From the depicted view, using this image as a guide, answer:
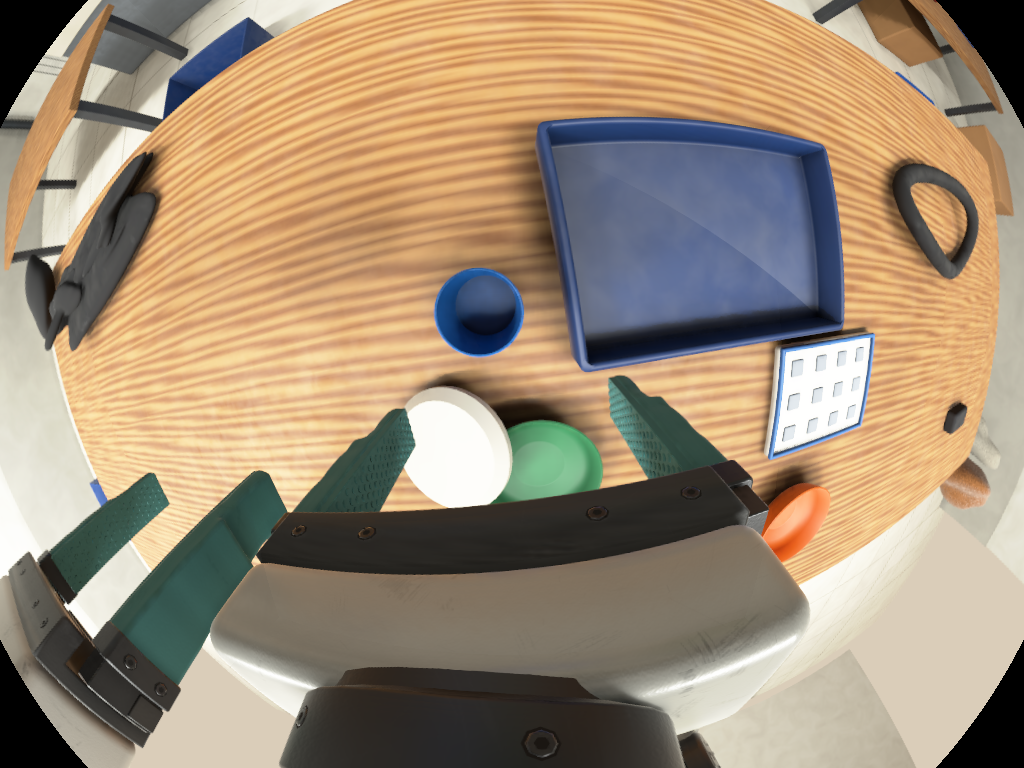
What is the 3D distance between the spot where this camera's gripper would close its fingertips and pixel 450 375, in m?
0.171

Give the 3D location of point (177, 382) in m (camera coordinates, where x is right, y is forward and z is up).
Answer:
(-0.511, 0.350, 0.002)

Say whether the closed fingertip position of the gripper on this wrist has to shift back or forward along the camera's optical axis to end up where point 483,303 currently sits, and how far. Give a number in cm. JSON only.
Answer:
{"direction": "forward", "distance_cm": 12.7}

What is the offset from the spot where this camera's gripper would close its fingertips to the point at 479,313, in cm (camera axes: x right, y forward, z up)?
(-2.8, 13.0, 8.1)

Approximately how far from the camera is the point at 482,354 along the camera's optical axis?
263 mm

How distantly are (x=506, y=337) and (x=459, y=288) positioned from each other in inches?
2.68

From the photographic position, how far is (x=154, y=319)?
1.047 feet

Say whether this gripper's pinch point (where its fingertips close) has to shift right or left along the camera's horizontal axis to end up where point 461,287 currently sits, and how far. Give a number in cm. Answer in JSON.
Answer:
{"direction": "left", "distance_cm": 4.4}

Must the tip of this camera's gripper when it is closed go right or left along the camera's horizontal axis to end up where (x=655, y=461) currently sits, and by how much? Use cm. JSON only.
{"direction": "right", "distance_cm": 5.4}

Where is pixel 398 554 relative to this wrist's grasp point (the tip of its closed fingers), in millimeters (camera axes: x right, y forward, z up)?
(-21, -124, -18)

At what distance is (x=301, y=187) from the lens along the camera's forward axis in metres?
0.280

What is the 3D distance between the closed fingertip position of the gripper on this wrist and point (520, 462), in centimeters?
19.4

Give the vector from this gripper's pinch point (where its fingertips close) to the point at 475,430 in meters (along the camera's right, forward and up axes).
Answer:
(-0.031, 0.123, -0.026)

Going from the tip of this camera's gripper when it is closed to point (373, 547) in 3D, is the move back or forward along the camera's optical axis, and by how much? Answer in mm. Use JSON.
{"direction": "back", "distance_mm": 122}

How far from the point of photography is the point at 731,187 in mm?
270

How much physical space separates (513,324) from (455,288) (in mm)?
59

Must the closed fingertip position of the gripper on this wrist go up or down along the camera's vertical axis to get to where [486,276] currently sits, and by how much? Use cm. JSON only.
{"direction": "up", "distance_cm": 11.4}

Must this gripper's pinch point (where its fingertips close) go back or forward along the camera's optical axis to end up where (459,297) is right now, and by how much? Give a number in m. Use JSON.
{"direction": "forward", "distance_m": 0.126}

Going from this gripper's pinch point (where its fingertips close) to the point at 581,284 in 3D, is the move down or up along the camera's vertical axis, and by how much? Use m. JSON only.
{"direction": "up", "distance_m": 0.109}

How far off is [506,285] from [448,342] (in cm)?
8.7
